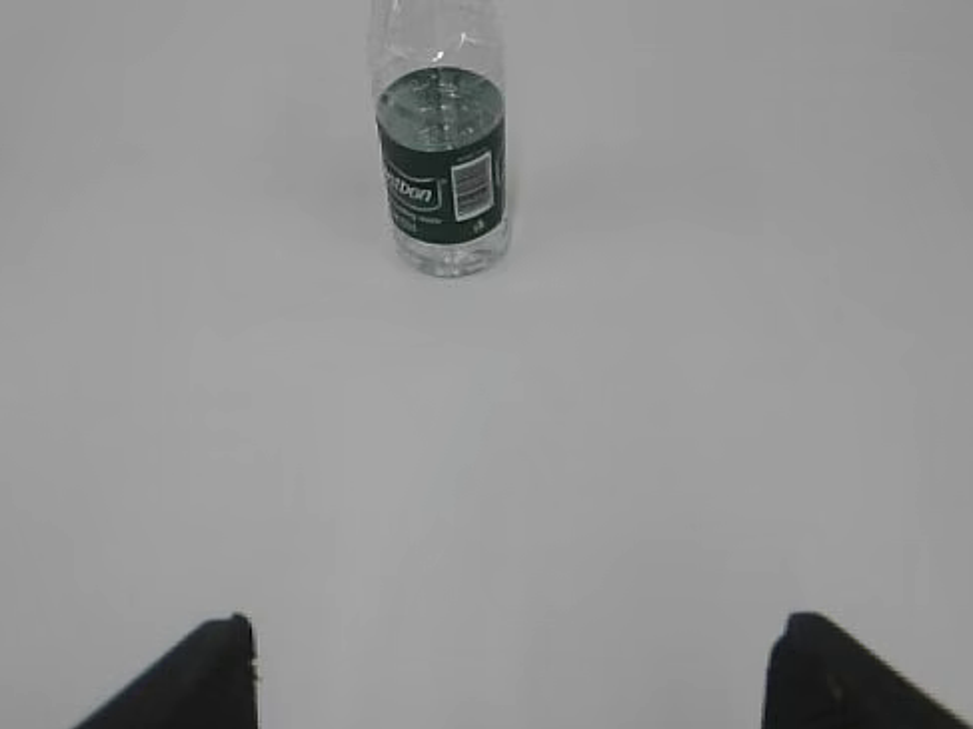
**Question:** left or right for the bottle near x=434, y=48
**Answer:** Left

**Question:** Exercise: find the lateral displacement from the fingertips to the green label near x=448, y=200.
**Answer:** 1.8 centimetres to the left

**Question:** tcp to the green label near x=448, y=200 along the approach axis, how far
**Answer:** 35.5 centimetres

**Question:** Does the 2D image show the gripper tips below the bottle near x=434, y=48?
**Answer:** Yes

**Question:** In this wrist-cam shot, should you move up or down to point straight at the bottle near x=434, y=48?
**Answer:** Up

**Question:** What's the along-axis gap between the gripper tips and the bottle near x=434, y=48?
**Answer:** 33.4 centimetres

